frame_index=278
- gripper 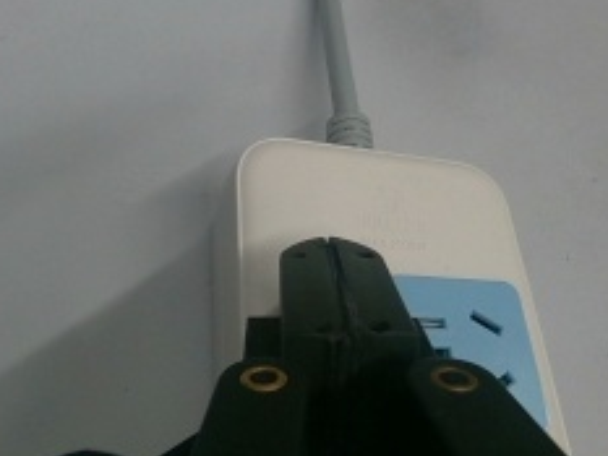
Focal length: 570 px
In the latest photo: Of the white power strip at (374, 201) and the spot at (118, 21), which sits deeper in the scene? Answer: That would be the spot at (118, 21).
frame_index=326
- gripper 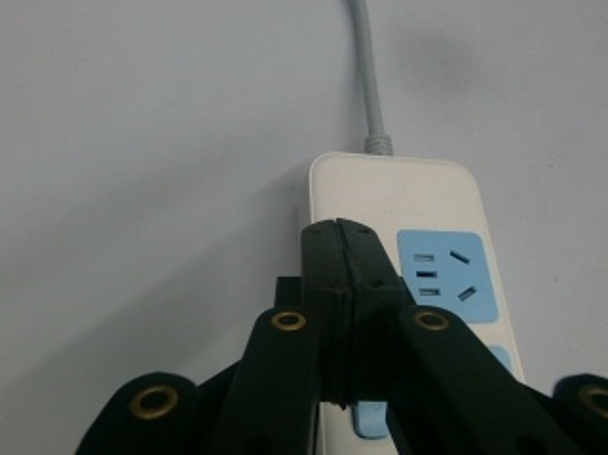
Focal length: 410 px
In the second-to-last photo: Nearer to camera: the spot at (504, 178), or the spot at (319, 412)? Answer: The spot at (319, 412), by the look of it.
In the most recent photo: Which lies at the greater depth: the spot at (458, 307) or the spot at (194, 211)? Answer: Probably the spot at (194, 211).
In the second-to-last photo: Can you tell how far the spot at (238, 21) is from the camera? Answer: Its depth is about 7.1 in.
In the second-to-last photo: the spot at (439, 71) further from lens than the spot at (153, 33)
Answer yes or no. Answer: yes
